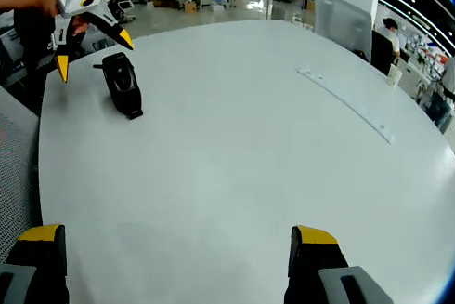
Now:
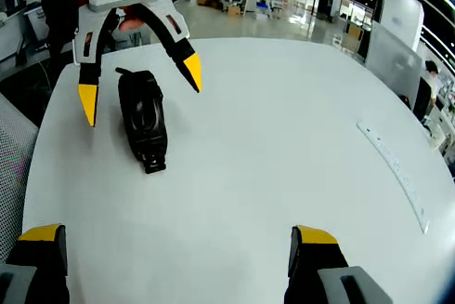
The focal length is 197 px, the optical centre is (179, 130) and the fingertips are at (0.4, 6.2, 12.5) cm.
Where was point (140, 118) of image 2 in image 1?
[121, 80]
